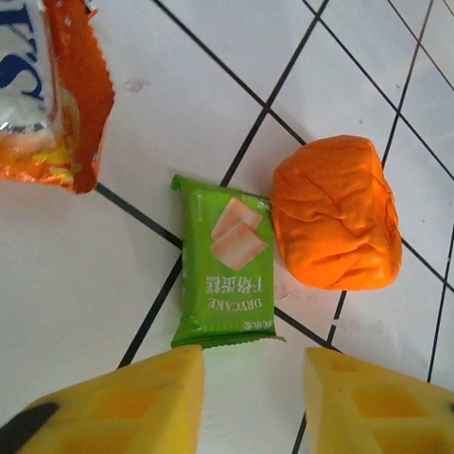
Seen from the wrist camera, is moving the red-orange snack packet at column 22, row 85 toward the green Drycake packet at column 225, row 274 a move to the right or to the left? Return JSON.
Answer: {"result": "right"}
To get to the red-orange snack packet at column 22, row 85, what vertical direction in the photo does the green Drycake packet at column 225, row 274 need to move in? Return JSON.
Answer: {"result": "up"}
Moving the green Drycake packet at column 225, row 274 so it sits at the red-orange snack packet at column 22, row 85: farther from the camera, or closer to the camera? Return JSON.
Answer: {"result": "closer"}
